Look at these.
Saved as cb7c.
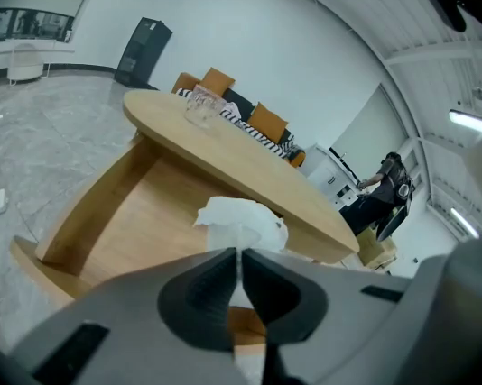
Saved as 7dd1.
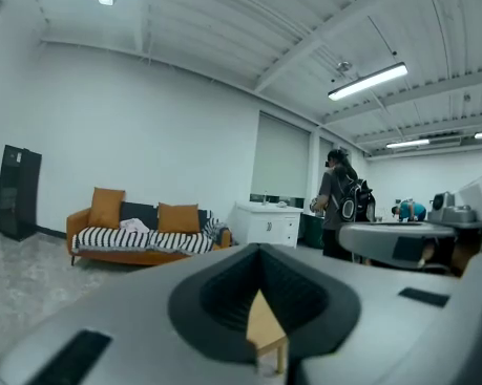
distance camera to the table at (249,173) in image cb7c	0.3 m
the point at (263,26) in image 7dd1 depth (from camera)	1.2 m
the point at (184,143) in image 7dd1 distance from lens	2.2 m
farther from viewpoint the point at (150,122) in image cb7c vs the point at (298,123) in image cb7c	the point at (298,123) in image cb7c
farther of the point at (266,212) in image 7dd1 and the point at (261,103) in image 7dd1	the point at (261,103) in image 7dd1
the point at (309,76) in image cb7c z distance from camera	1.4 m
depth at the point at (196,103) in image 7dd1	2.2 m
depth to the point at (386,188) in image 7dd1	4.1 m
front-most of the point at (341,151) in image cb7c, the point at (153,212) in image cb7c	the point at (153,212) in image cb7c
